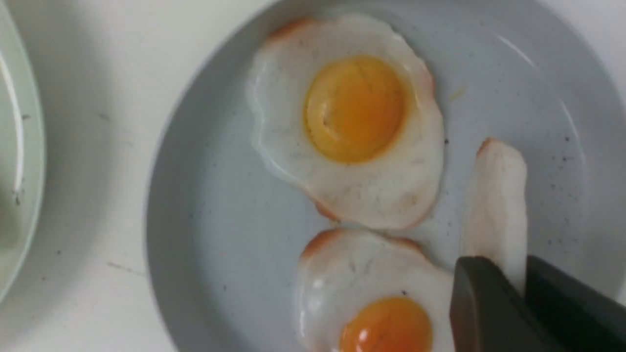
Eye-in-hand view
I want to know how far the surface at (597,171) is from the camera. [cm] Roughly is fine. Answer in JSON. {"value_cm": 19}
I want to know how far the surface at (387,319) is from the camera. [cm] Roughly is fine. Answer in JSON. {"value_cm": 18}
I want to know how far the surface at (568,194) is from the camera. [cm] Roughly is fine. Answer in JSON. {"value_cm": 20}
I want to know how far the surface at (139,71) is from the camera. [cm] Roughly is fine. Answer in JSON. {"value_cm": 16}
I want to know how far the surface at (468,260) is from the camera. [cm] Roughly is fine. Answer in JSON. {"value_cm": 11}
I want to know how far the surface at (48,164) is from the camera. [cm] Roughly is fine. Answer in JSON. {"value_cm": 16}
Guess how far the surface at (510,317) is from the lens. [cm] Roughly is fine. Answer in JSON. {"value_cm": 9}
